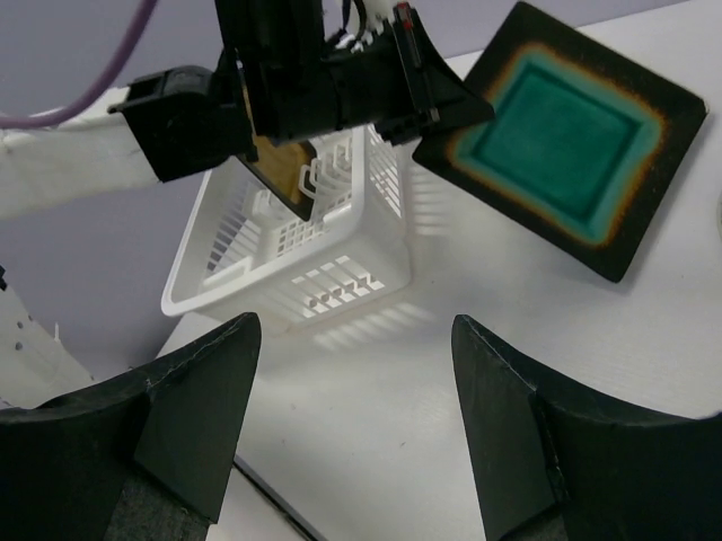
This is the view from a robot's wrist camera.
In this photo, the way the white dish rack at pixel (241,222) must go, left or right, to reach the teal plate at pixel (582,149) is right.
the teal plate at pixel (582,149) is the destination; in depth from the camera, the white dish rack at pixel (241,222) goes closer
